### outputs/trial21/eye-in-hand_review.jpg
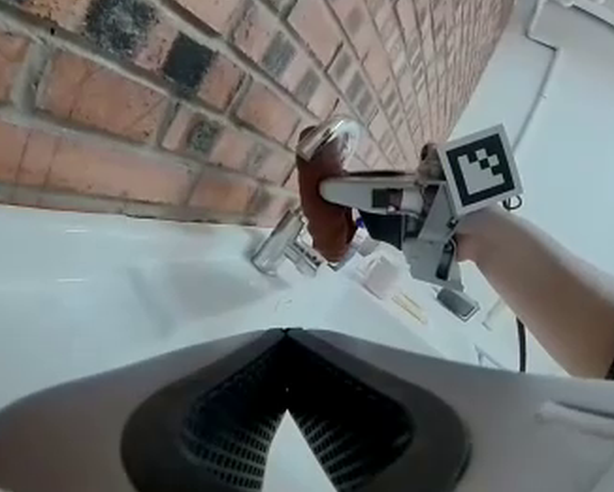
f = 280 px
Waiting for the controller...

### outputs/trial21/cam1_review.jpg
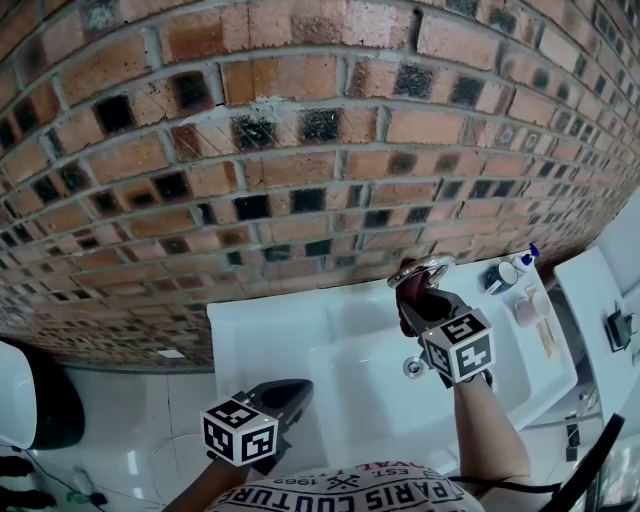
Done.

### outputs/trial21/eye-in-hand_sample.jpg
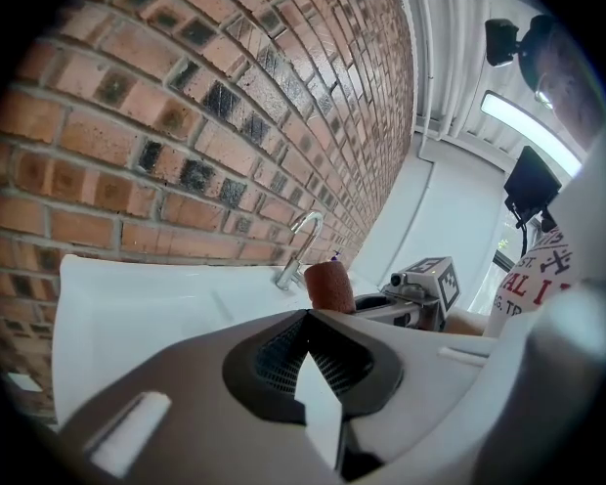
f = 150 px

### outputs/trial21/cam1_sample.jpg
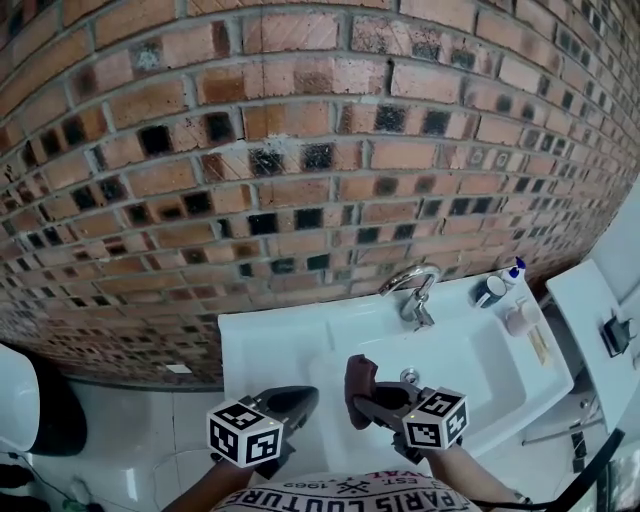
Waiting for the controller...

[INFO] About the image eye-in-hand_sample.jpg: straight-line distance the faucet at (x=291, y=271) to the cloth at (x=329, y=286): 298 millimetres
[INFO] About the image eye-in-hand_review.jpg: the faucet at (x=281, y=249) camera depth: 445 millimetres
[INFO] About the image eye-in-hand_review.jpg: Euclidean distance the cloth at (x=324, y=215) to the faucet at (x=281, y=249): 147 millimetres
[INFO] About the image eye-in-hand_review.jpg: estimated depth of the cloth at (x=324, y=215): 316 millimetres
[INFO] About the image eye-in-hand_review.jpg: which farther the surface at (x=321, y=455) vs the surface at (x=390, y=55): The surface at (x=390, y=55)
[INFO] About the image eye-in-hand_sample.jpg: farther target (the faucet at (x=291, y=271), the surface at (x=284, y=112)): The faucet at (x=291, y=271)
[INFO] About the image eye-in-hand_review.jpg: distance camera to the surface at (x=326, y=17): 286 millimetres
